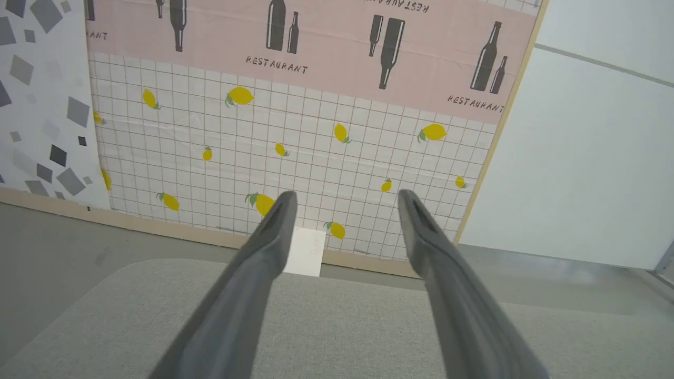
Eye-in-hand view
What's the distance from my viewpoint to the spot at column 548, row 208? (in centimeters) approximately 105.5 centimeters
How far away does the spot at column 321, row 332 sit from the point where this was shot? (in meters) approximately 0.308 meters
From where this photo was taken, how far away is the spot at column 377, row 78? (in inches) approximately 28.8 inches
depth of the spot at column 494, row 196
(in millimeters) approximately 1039 millimeters
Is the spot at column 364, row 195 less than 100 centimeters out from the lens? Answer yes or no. yes
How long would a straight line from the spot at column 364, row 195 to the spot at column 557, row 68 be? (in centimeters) approximately 80.5 centimeters
